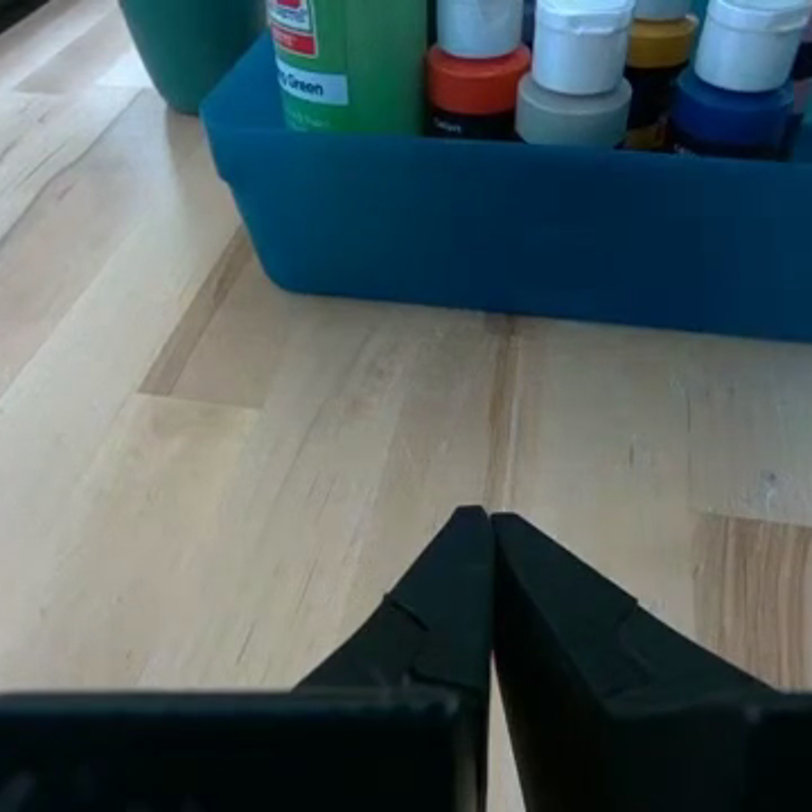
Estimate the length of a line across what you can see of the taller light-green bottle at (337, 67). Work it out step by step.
Real size ≈ 4.5 cm
Opposite edges: (278, 67), (422, 67)
Size in the image = 422 - 278 = 144 px
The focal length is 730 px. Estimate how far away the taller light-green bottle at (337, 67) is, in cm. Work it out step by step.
Distance = focal length × real size / size in the image = 730 × 4.5 / 144 = 22.8 cm
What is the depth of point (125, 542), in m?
0.204
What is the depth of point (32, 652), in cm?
18.2
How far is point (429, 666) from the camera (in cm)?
6.2
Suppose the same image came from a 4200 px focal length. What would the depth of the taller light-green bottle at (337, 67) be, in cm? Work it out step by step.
Distance = focal length × real size / size in the image = 4200 × 4.5 / 144 = 131.2 cm
